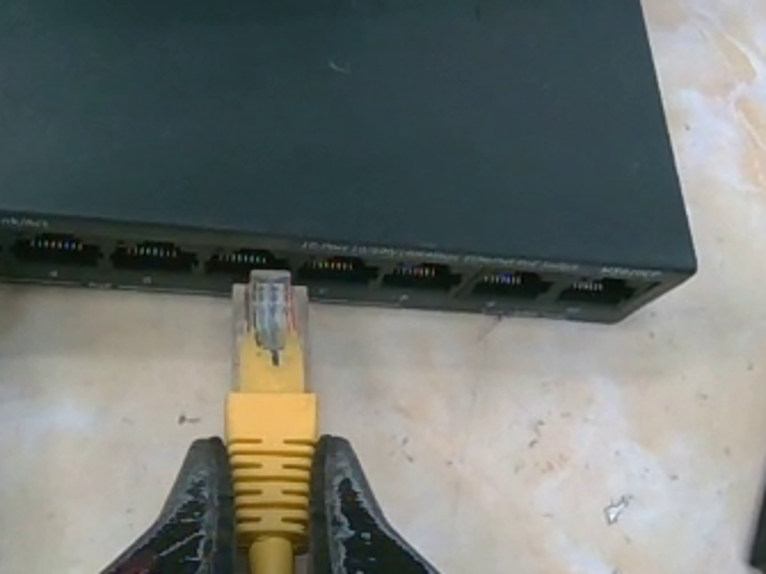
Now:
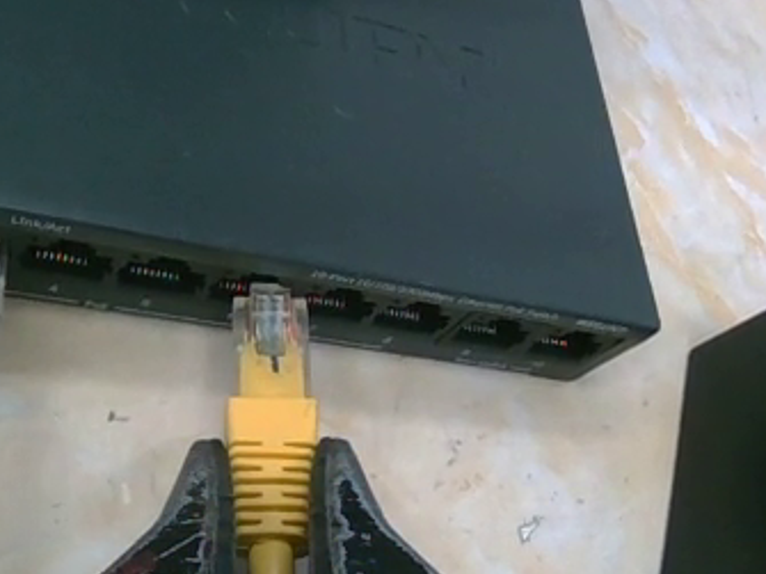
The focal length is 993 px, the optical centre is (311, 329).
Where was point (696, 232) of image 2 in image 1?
out of view
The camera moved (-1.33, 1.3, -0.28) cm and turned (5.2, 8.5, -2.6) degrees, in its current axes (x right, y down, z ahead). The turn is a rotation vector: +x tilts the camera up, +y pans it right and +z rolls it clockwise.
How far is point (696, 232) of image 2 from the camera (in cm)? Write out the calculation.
In image 1: out of view, so can't triangulate
Estimated depth ≈ 23.3 cm
